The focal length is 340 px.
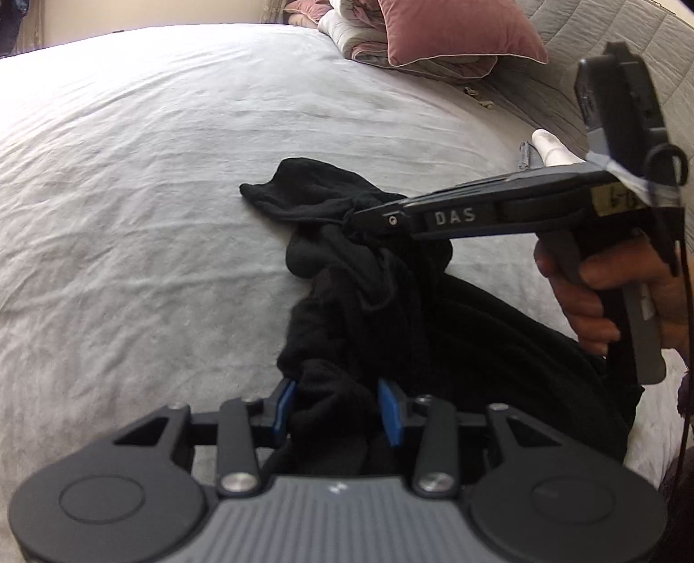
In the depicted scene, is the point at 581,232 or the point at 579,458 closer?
the point at 579,458

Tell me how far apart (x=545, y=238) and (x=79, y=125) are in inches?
20.36

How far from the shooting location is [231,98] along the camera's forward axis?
1.383 ft

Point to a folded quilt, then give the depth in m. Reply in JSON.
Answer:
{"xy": [364, 43], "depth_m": 0.780}

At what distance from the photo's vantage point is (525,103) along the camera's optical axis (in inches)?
32.48

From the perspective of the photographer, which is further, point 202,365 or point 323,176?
point 323,176

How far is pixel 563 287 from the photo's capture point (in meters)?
0.165

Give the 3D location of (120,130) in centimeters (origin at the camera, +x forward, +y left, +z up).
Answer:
(31.1, 27.2, 18.9)

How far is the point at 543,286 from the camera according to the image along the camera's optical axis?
306 millimetres

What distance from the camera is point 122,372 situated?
150mm

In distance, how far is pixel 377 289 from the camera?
0.589 feet

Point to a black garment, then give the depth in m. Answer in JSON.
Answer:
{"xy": [364, 275], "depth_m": 0.186}

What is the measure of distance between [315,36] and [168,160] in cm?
106.5

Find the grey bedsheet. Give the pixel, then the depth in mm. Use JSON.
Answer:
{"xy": [138, 189], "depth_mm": 251}

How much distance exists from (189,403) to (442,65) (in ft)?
3.459

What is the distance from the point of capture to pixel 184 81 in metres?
0.447

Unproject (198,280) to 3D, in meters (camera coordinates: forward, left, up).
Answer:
(0.206, 0.097, 0.002)

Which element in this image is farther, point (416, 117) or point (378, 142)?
point (416, 117)

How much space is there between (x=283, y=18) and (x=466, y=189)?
230.3cm

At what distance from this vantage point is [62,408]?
12.3 centimetres
